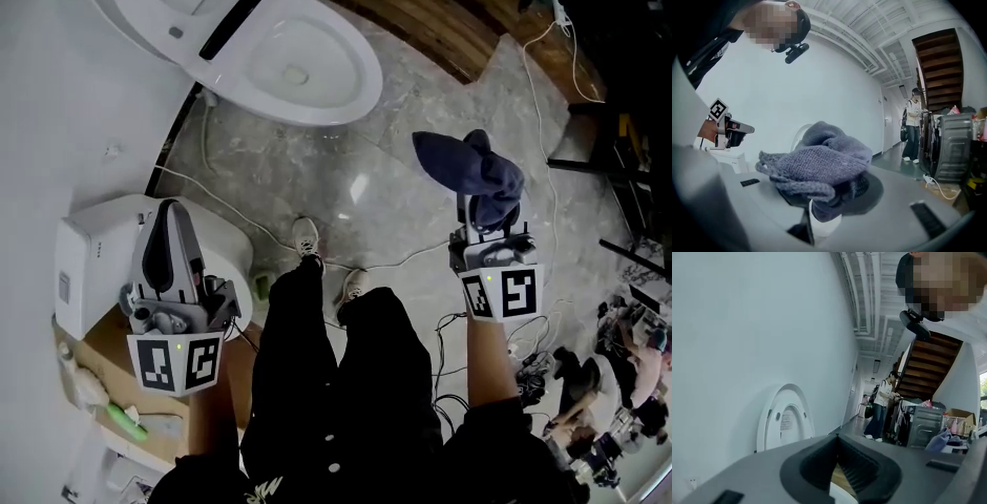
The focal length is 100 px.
Q: How far off is the raised toilet lid at [785, 416] from whoever took this picture? Reply in plain English.
A: That's 0.55 m.
Q: What's the depth of the point at [905, 379] in this frame? Reply in plain English.
A: I'd estimate 2.41 m.
Q: How long would a straight line from the point at [772, 304] to the raised toilet lid at [785, 416] be? Reply in plain English.
A: Around 0.63 m.
Q: Please report the distance between the lens and the point at [853, 329]. Reply in plain English.
A: Close to 1.99 m.
Q: Which sits closer to the camera, the point at [767, 352] or the point at [865, 340], in this frame? Reply in plain English.
A: That's the point at [767, 352].
Q: If you measured straight from the point at [853, 329] to the point at [767, 352] with a ruler, what would you get? Reply in plain English.
A: I'd say 1.93 m.
